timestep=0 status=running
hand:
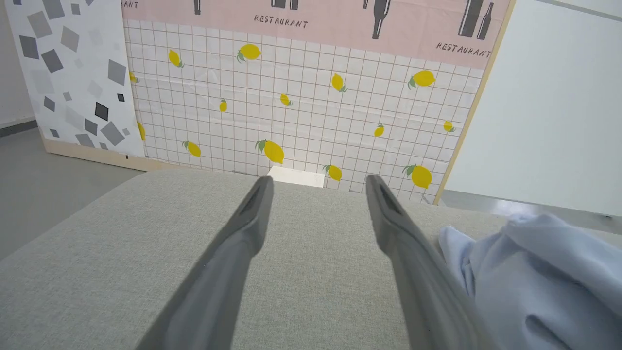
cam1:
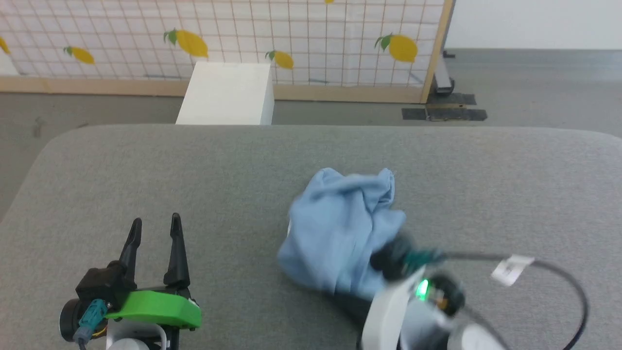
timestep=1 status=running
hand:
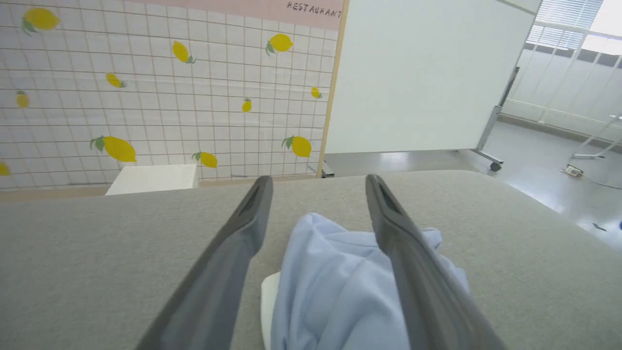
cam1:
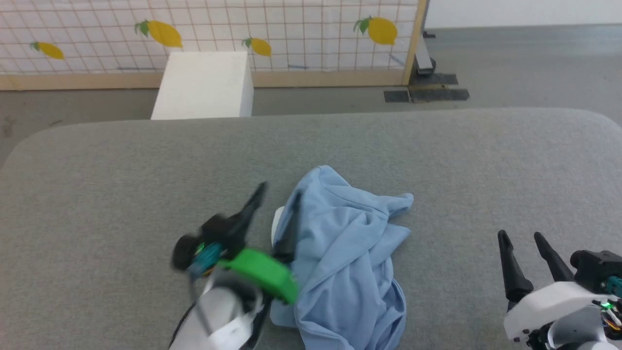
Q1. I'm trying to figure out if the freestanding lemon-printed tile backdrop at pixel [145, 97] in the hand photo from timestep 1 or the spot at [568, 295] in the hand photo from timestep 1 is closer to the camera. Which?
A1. the spot at [568, 295] in the hand photo from timestep 1

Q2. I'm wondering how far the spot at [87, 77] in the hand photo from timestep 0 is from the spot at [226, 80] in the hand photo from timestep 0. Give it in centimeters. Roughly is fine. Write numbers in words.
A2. fifty-nine centimetres

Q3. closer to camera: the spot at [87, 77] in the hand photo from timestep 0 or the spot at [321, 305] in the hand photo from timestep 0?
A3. the spot at [321, 305] in the hand photo from timestep 0

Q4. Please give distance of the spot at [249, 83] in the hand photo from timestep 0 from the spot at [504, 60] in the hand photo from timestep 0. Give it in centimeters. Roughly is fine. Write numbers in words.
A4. ninety-eight centimetres

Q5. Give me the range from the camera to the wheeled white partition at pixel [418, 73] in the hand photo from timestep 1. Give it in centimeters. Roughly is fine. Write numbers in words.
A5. one hundred fifteen centimetres

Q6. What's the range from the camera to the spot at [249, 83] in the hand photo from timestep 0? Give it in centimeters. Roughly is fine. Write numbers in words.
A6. eighty-six centimetres

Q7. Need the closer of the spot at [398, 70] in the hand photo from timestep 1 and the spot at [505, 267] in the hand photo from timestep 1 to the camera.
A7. the spot at [505, 267] in the hand photo from timestep 1

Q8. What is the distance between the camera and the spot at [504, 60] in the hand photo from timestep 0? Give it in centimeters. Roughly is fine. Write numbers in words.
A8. eighty-nine centimetres

